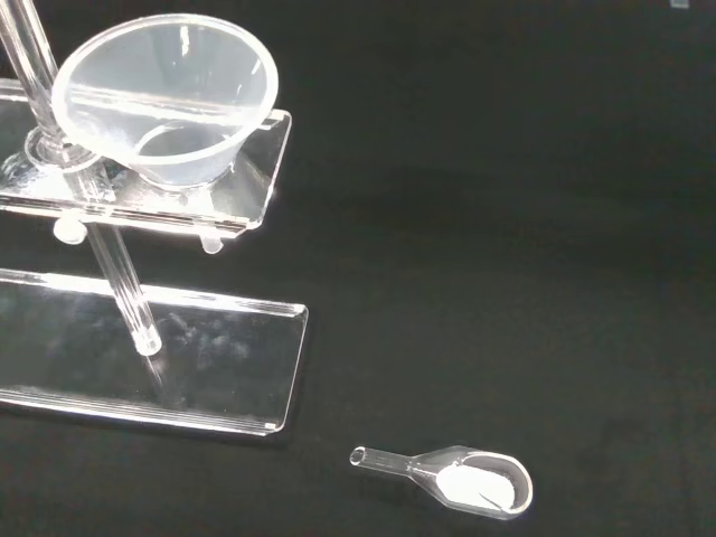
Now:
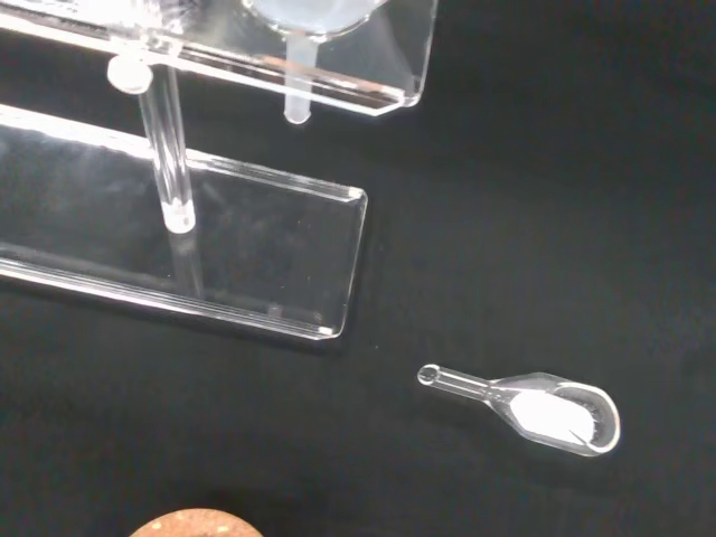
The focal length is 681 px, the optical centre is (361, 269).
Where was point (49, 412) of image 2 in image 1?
[37, 512]
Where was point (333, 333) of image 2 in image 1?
[276, 428]
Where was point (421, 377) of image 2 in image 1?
[352, 459]
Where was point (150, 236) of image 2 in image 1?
[124, 360]
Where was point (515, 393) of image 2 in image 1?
[434, 467]
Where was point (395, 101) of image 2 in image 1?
[244, 226]
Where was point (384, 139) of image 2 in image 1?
[324, 262]
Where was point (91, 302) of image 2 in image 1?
[74, 419]
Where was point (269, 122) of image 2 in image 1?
[227, 259]
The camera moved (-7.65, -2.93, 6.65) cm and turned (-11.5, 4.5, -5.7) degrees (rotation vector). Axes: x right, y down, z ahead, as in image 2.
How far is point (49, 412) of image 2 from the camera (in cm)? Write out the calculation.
Match in image 1: (37, 512)
Lens distortion: small
With the camera's turn undone = (37, 512) rotated by (11.5, -4.5, 5.7) degrees = (-31, 338)
Parallax in x = -31 - 49 = -80 px
Pixels from centre = -31 - 361 = -392 px
Depth = (focal length * move right - pixels from centre * move ahead) / parallax = (681 * (-7.65) - (-392) * 6.65) / (-80) = (-5209.65 - (-2606.8)) / (-80) = -2602.85 / (-80) = 32.5 cm
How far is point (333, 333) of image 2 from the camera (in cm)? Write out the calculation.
Match in image 1: (276, 428)
Lens distortion: small
With the camera's turn undone = (276, 428) rotated by (11.5, -4.5, 5.7) degrees = (215, 278)
Parallax in x = 215 - 333 = -118 px
Pixels from centre = 215 - 361 = -146 px
Depth = (focal length * move right - pixels from centre * move ahead) / parallax = (681 * (-7.65) - (-146) * 6.65) / (-118) = (-5209.65 - (-970.9)) / (-118) = -4238.75 / (-118) = 35.9 cm
